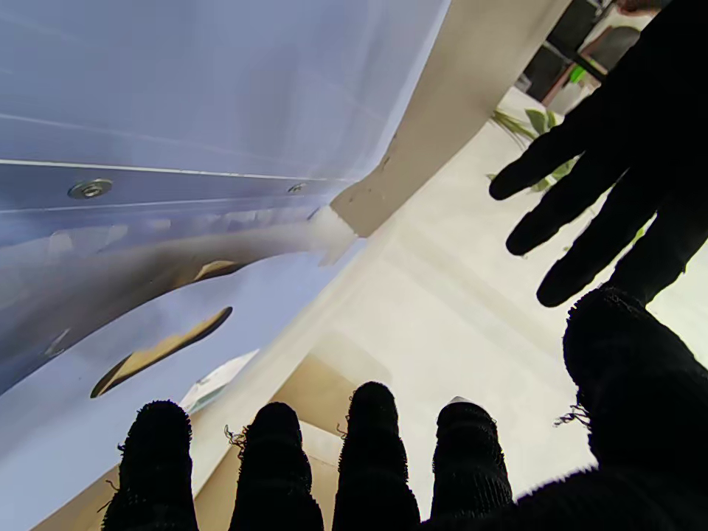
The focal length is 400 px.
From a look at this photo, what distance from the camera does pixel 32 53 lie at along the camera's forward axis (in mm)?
87

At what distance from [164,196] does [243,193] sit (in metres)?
0.052

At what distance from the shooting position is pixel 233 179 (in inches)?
7.47

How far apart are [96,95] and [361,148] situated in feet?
0.665

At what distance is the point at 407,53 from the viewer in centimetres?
25.1

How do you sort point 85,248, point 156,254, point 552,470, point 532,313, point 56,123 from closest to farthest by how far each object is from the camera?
point 56,123 → point 85,248 → point 156,254 → point 552,470 → point 532,313

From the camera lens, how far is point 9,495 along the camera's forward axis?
19.7 centimetres

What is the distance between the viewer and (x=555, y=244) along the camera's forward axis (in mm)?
767

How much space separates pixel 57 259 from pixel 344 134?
169mm

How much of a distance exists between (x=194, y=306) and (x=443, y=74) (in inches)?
12.42

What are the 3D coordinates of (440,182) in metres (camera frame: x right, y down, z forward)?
(0.172, -0.164, 0.794)

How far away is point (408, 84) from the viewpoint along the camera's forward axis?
28.4 centimetres

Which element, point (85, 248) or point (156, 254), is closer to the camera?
point (85, 248)

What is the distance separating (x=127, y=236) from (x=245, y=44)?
0.287 ft

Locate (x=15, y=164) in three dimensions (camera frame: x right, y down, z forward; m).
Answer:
(-0.087, -0.026, 0.104)

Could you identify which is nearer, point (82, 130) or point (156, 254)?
point (82, 130)

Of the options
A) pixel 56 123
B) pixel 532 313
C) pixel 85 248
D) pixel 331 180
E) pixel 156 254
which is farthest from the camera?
pixel 532 313

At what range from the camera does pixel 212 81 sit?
0.448ft

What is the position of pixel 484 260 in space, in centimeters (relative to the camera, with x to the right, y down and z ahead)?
(23.4, -0.9, 71.4)

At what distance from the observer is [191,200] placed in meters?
0.178

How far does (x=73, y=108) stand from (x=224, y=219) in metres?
0.110

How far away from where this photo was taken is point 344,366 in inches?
22.50

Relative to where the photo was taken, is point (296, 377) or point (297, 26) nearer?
point (297, 26)
